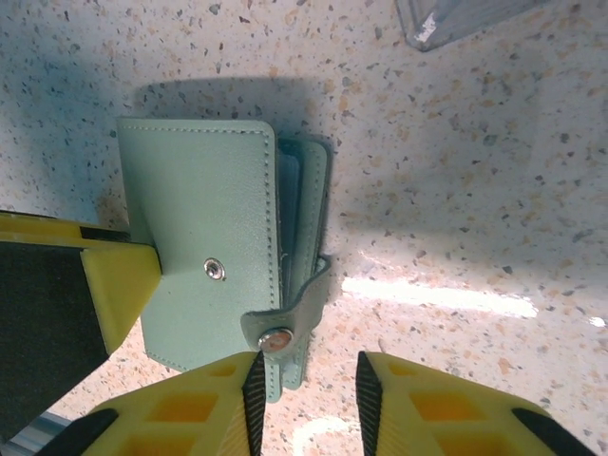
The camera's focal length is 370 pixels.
Next: the point at (513, 158) or the holder at (204, 237), which is closer to the camera?
the point at (513, 158)
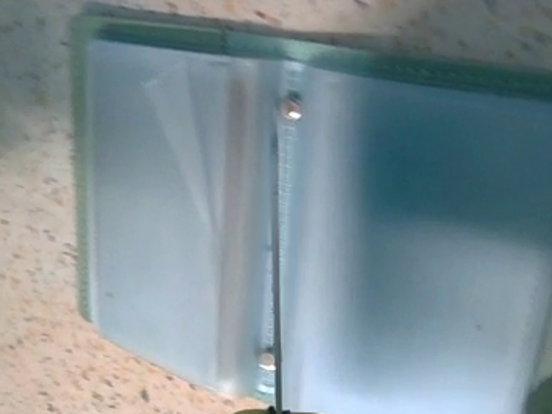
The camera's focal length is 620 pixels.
Next: the point at (290, 226) or the point at (383, 99), which is closer to the camera?
the point at (383, 99)
